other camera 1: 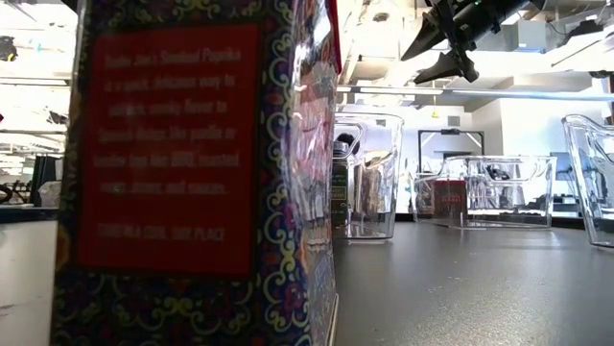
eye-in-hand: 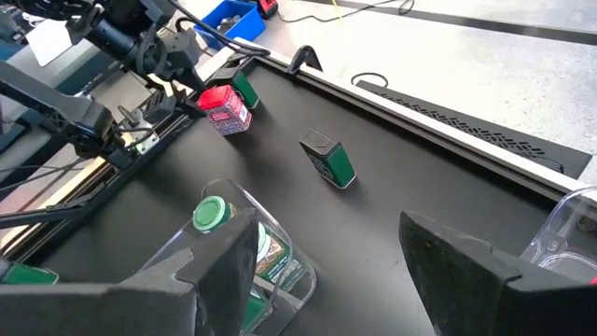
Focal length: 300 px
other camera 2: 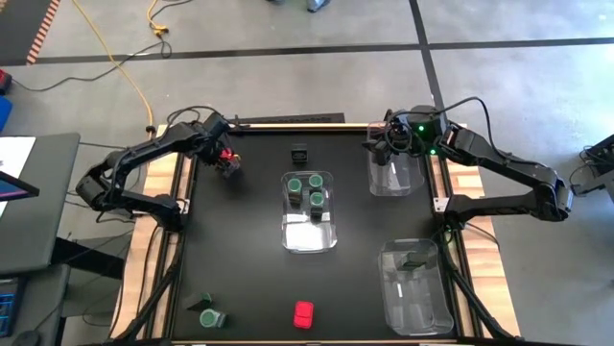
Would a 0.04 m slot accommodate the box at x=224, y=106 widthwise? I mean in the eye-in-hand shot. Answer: No.
